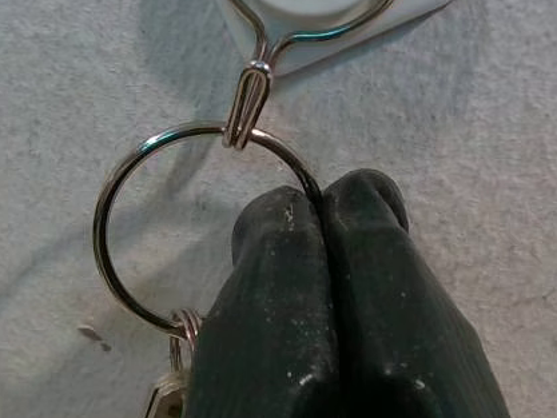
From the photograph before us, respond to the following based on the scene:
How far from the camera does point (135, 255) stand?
12.4 centimetres

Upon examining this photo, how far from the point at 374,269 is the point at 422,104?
0.152ft

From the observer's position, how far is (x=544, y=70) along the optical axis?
9.9 cm

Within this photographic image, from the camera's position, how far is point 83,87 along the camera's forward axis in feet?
0.36

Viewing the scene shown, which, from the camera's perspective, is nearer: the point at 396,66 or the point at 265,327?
the point at 265,327

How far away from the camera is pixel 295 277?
0.220 feet

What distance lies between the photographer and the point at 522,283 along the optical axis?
0.12 meters

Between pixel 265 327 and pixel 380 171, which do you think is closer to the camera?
pixel 265 327

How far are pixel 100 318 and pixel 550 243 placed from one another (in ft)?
0.34

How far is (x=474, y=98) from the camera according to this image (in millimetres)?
102

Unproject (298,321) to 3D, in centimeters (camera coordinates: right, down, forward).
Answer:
(0.2, 1.2, 6.2)

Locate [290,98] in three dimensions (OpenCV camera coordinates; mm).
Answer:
(2, -22, 105)

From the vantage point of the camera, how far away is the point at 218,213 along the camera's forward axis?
118 mm

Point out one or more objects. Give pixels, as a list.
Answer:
- key ring [138,234]

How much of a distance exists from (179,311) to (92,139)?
0.04 meters

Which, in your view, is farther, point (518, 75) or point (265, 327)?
point (518, 75)

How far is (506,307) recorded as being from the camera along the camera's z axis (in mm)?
118

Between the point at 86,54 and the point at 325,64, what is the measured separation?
0.160 feet
